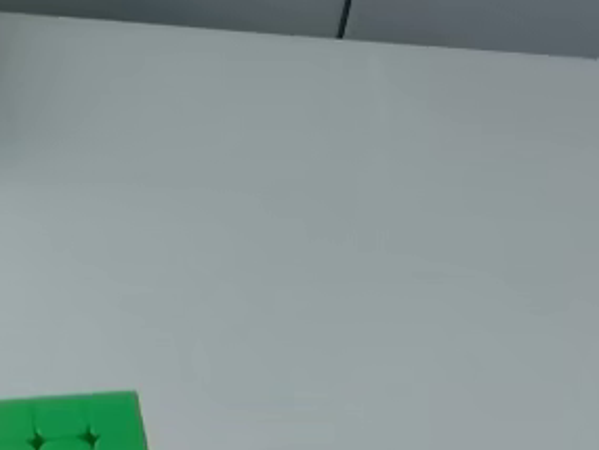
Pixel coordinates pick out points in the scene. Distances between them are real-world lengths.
How long would a straight line from the spot at pixel (560, 148) to the spot at pixel (331, 181) be? 12.8cm
Would the spot at pixel (211, 320) be farther from the viewpoint than the spot at pixel (560, 148)? Write 1 for yes and 0 for no. 0
What's the extra depth of the spot at pixel (125, 5) beyond the spot at pixel (530, 337)? 20.3cm
Find the real distance, not the image one, between the spot at pixel (358, 160) and the spot at pixel (125, 261). 14.0cm
How far into the scene is the spot at pixel (125, 261), counting from the camera? 55.7cm
Determine whether the spot at pixel (331, 181) is located at a distance greater than 130cm from the camera. Write 1 for yes and 0 for no. 0
What's the distance between the spot at pixel (125, 5) and the spot at pixel (211, 320)? 29.8cm
For this image, determine the depth of the spot at pixel (358, 160). 63.5cm
